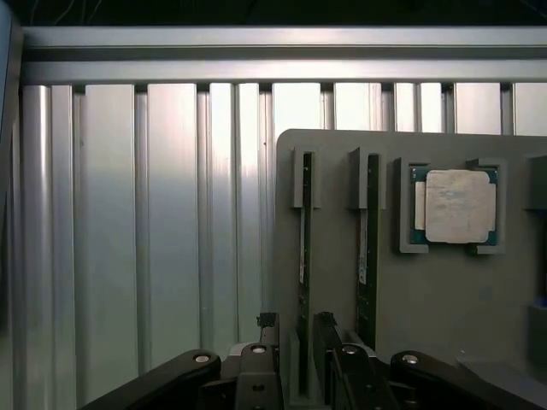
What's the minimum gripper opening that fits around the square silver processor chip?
About 43 millimeters, judging by the image.

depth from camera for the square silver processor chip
197 millimeters.

